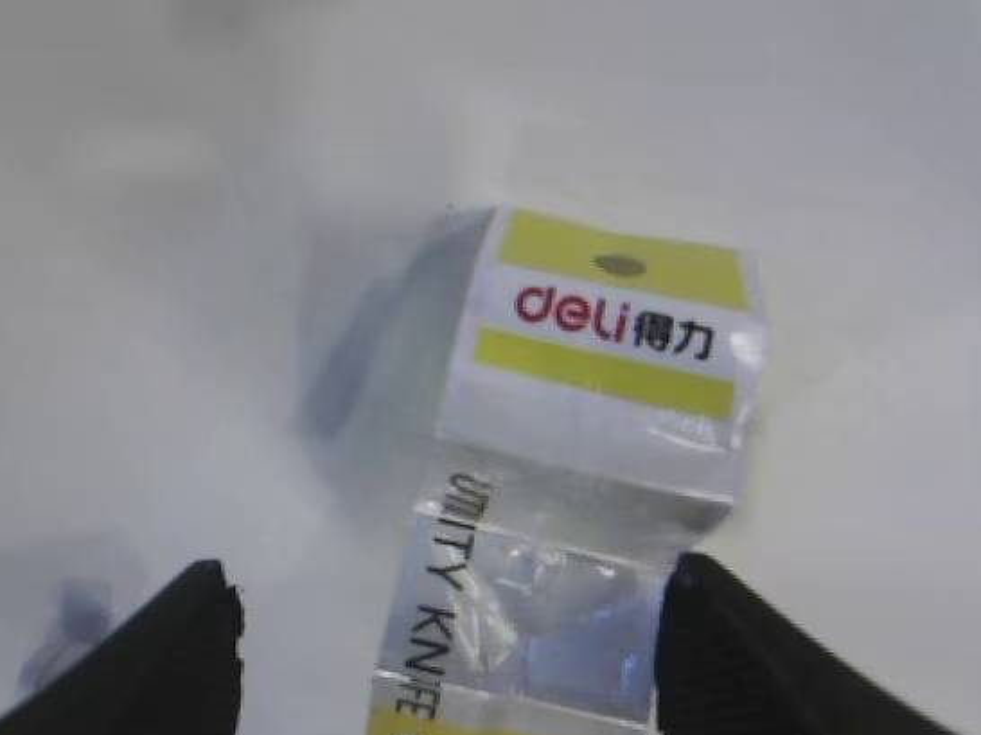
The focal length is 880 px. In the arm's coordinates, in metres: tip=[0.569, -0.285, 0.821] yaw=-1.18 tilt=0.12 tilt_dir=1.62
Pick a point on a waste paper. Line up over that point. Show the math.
Waste paper: pixel (563, 522)
Spot straight below the gripper: (442, 573)
Offset right in the image ≈ 0.016 m
Offset up in the image ≈ 0.010 m
Image right, in the arm's axes = (cos(yaw), sin(yaw)) = (cos(-1.18), sin(-1.18)) = (0.381, -0.925)
Image up, in the arm's axes = (-sin(yaw), cos(yaw)) = (0.925, 0.381)
Move = offset right × image right + offset up × image up = 0.016 × (0.381, -0.925) + 0.010 × (0.925, 0.381) = (0.015, -0.011) m
New position = tip + move = (0.569, -0.285) + (0.015, -0.011) = (0.584, -0.296) m
Distance to move = √(0.015² + (-0.011)²) = 0.019 m
Lined up before moving (within 0.02 m)? 0.019 < 0.02, so yes
